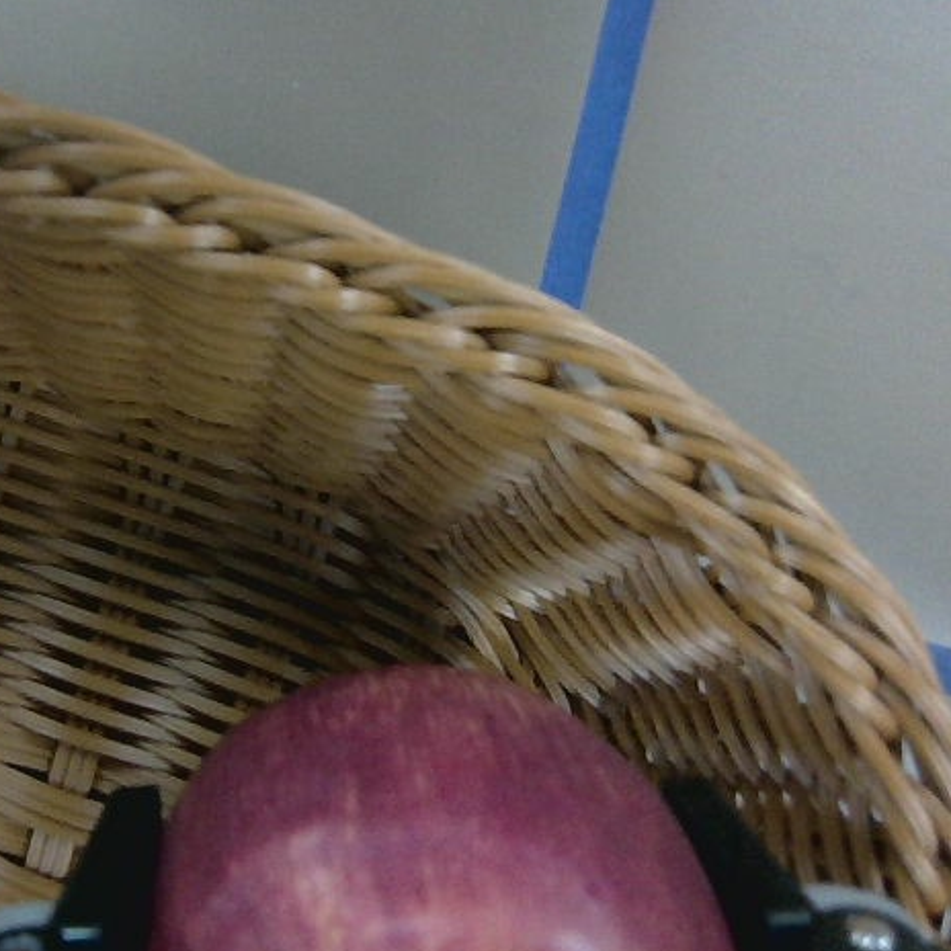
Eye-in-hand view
What's the distance to the dark purple apple located at <410, 812> from the camera position?
Answer: ~113 mm
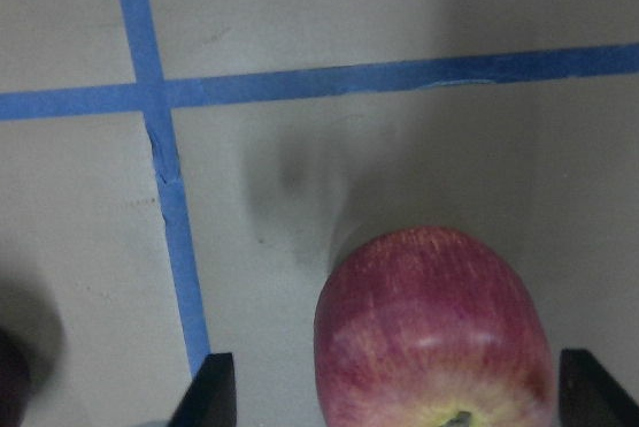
What's the distance to the red apple located at <432, 353> from the camera position?
Answer: ~141 mm
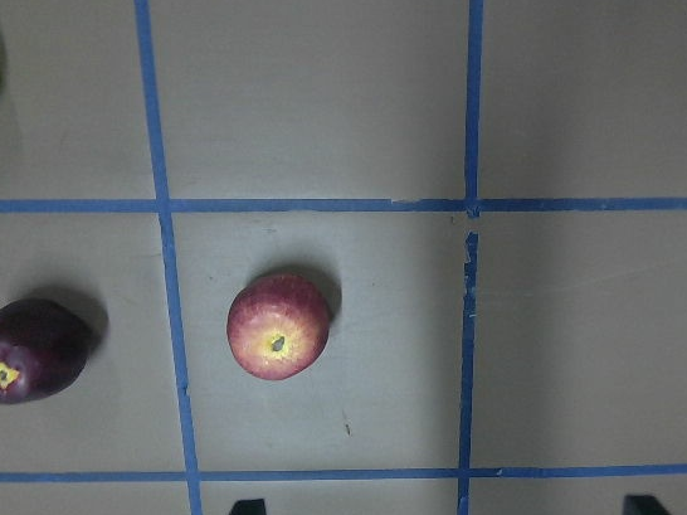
What's the distance to the dark purple apple located at <38, 340> from the camera position?
Answer: ~413 mm
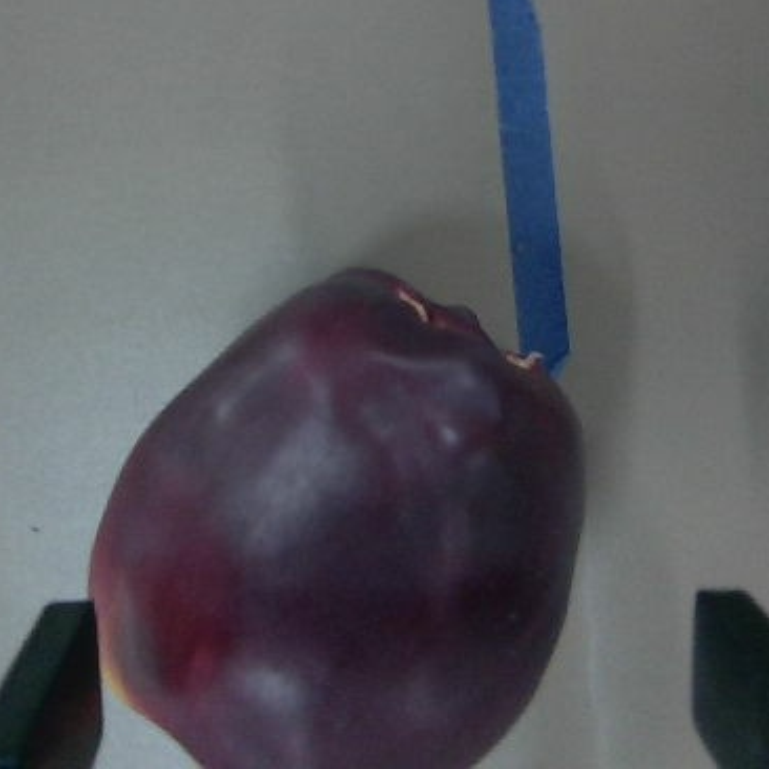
What's the distance to the dark purple apple located at <335, 559> from the camera position?
Answer: ~150 mm
